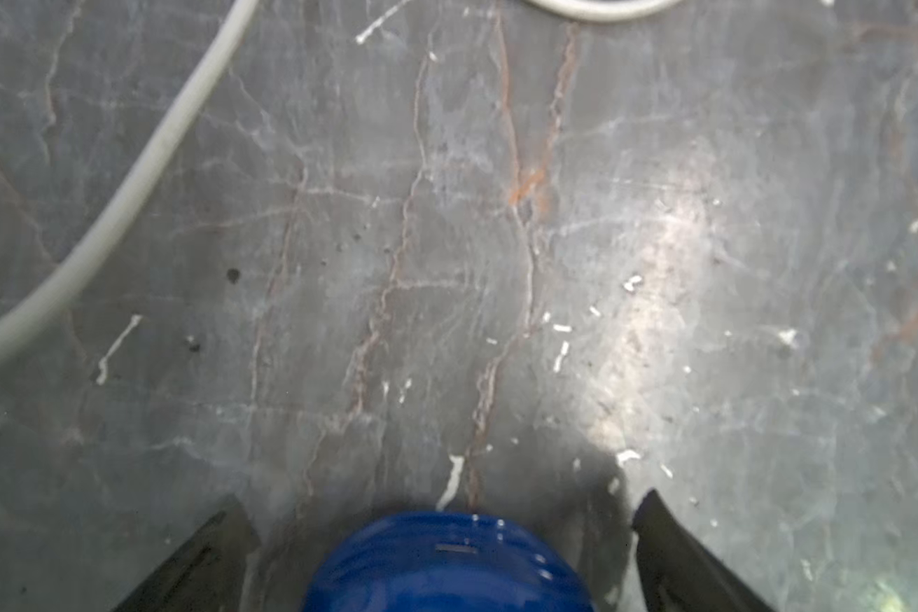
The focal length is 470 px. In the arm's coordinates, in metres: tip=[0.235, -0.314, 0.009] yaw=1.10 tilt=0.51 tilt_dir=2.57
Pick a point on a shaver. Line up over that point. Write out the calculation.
Shaver: at (445, 599)
Going straight down, the gripper lands at: (437, 532)
Gap right in the image ≈ 0.001 m
Gap up in the image ≈ -0.002 m
Image right, in the arm's axes = (cos(yaw), sin(yaw)) = (cos(1.10), sin(1.10)) = (0.454, 0.891)
Image up, in the arm's axes = (-sin(yaw), cos(yaw)) = (-0.891, 0.454)
Move = gap right · image right + gap up · image up = 0.001 · (0.454, 0.891) + (-0.002) · (-0.891, 0.454) = (0.002, 0.000) m
Goal = tip + move = (0.235, -0.314) + (0.002, 0.000) = (0.237, -0.314) m
Length of the move = √(0.002² + 0.000²) = 0.002 m
Already lined up (within 0.02 m)? 0.002 < 0.02, so yes
